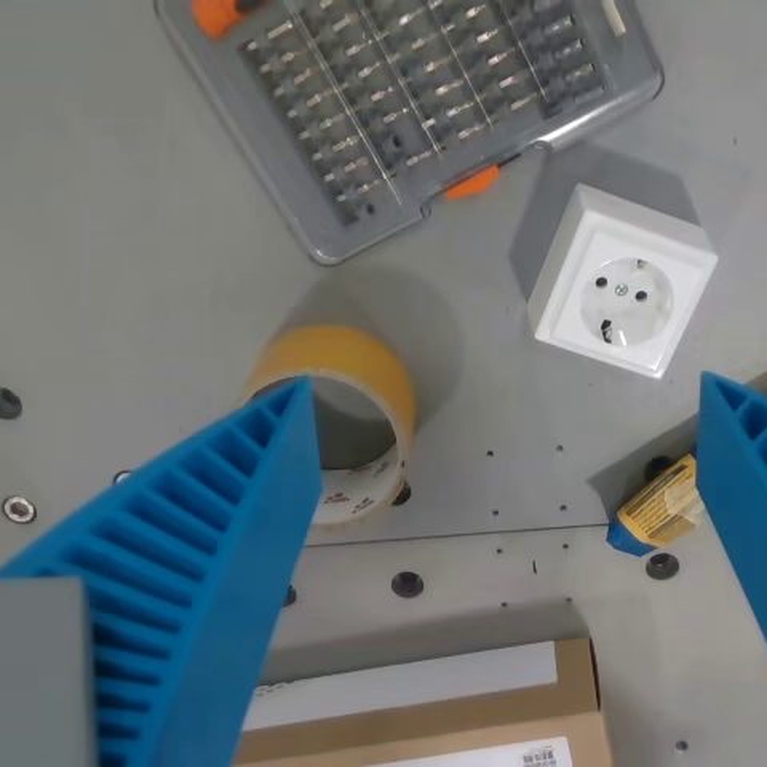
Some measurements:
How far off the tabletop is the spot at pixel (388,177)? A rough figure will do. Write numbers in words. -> fifteen millimetres
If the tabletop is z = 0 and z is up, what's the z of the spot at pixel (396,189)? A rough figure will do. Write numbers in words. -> sixteen millimetres
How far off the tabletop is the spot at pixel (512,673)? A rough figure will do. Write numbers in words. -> twenty-six millimetres
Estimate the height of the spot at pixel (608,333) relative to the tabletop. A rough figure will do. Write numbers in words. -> forty-four millimetres
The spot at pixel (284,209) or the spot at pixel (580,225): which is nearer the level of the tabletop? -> the spot at pixel (284,209)
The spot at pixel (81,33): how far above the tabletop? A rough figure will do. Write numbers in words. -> zero millimetres
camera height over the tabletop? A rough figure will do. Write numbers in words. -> four hundred thirty-three millimetres
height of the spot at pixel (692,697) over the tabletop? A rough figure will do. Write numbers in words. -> zero millimetres
